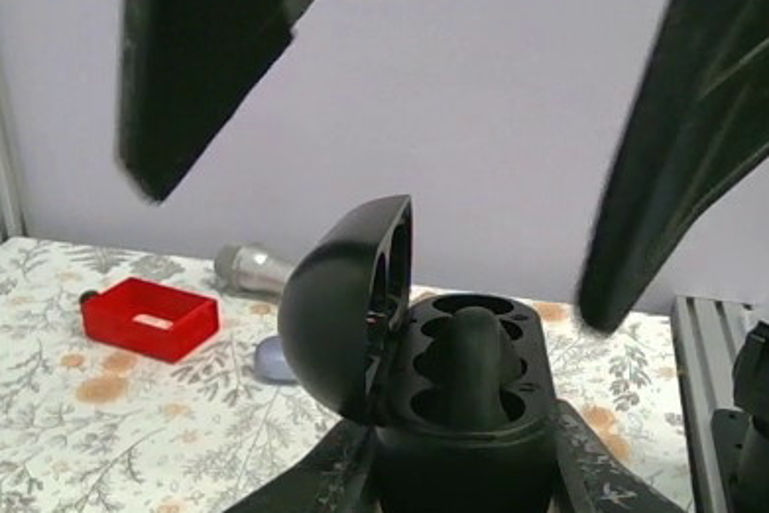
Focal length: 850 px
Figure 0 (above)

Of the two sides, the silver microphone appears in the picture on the left.
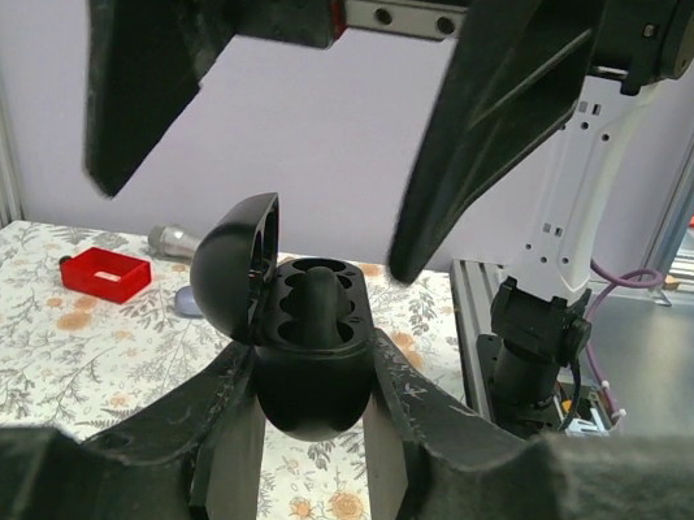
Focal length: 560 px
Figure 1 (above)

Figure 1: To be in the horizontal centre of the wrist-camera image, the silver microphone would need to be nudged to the right.
